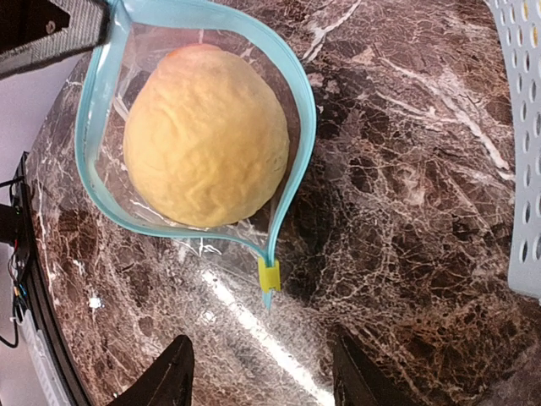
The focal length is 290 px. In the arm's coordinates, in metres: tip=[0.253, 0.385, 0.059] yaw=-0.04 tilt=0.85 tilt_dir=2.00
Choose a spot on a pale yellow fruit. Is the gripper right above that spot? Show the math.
Pale yellow fruit: at (207, 139)
Spot straight below the gripper: (307, 331)
Offset right in the picture ≈ -0.010 m
Offset up in the picture ≈ 0.072 m
Picture right, in the arm's axes = (cos(yaw), sin(yaw)) = (cos(-0.04), sin(-0.04)) = (0.999, -0.040)
Picture up, in the arm's axes = (-sin(yaw), cos(yaw)) = (0.040, 0.999)
Move = offset right · picture right + offset up · picture up = -0.010 · (0.999, -0.040) + 0.072 · (0.040, 0.999) = (-0.007, 0.072) m
New position = tip + move = (0.253, 0.385) + (-0.007, 0.072) = (0.246, 0.457) m
Distance to move = √((-0.007)² + 0.072²) = 0.072 m
Lined up (within 0.02 m)? 0.072 ≥ 0.02, so no
